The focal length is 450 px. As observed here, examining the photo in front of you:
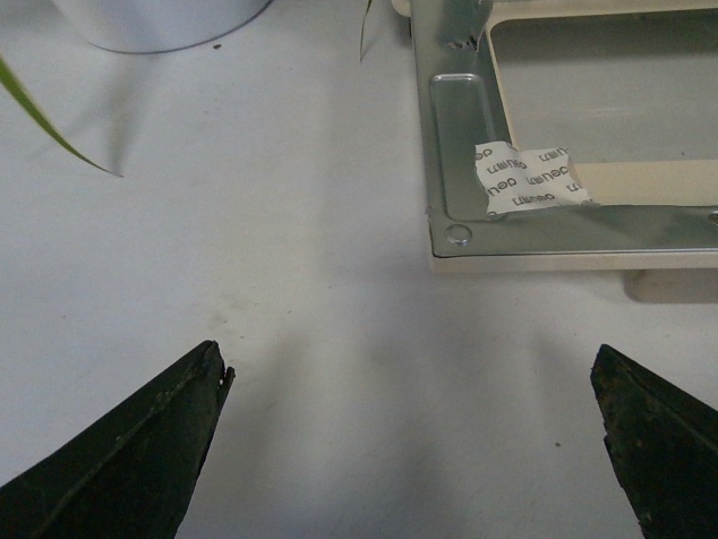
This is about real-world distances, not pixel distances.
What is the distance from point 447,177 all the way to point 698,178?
0.080 metres

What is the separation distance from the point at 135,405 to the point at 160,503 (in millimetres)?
17

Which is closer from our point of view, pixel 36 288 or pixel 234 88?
pixel 36 288

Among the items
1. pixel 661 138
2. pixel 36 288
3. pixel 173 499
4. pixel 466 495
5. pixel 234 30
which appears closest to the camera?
pixel 173 499

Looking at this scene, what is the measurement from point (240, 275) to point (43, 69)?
21.2 cm

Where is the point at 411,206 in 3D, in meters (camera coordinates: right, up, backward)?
(0.023, 0.027, -0.194)

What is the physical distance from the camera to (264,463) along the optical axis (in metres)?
0.137

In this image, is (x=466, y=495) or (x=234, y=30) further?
(x=234, y=30)

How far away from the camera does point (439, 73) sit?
174 mm

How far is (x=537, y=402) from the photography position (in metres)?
0.143

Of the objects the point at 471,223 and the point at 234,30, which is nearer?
the point at 471,223

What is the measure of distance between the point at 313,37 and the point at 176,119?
9.9 centimetres

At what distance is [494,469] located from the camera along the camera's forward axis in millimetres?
133

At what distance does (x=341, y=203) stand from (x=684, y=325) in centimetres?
13.7

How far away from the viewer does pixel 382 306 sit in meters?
0.167

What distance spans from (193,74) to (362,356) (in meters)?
0.200

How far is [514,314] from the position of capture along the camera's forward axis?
6.39 inches

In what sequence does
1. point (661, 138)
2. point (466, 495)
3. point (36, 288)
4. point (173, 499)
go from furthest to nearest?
point (661, 138)
point (36, 288)
point (466, 495)
point (173, 499)

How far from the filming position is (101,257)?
0.187 meters

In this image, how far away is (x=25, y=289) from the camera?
180 mm

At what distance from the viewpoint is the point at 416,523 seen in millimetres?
126

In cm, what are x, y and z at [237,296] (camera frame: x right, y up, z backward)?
(-4.6, -1.0, -17.2)

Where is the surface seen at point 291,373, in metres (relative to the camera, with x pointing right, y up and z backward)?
(-0.023, -0.035, -0.154)
